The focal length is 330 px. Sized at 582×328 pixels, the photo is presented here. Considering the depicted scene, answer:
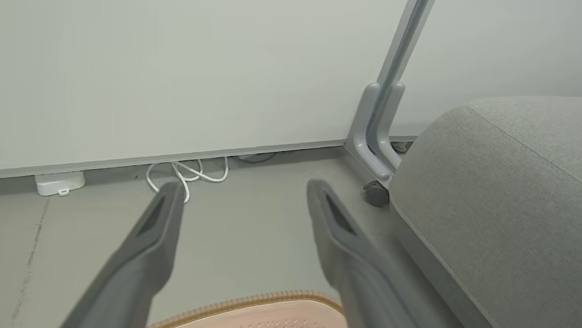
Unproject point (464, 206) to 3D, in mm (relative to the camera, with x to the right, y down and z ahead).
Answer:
(260, 64, 519)

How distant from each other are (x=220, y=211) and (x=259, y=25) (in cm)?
38.9

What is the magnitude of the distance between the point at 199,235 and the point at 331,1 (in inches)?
20.78

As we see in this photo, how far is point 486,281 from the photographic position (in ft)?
1.607

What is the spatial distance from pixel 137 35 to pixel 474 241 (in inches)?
24.57

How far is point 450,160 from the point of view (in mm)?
543

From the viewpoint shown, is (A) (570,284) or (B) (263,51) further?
(B) (263,51)

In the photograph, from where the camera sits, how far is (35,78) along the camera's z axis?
1.635 ft

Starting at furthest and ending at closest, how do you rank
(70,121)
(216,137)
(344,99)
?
(344,99)
(216,137)
(70,121)

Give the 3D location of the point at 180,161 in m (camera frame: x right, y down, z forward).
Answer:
(-0.251, -0.005, 0.728)

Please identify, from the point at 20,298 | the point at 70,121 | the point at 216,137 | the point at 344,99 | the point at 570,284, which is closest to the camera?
the point at 570,284

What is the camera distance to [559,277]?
405 millimetres

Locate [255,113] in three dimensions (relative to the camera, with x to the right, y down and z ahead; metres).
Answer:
(-0.079, -0.113, 0.730)

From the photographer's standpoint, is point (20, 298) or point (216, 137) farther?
point (216, 137)

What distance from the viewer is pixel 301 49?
67.9cm

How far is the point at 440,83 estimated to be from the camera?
0.909 metres

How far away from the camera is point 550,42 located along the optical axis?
957 mm

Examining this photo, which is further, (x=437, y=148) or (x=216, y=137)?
(x=216, y=137)

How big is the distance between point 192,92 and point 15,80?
0.298 metres

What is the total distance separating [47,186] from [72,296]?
26.9 cm

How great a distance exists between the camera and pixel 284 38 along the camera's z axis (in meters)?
0.648

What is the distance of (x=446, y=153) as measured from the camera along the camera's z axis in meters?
0.555

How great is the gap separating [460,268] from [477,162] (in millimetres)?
166
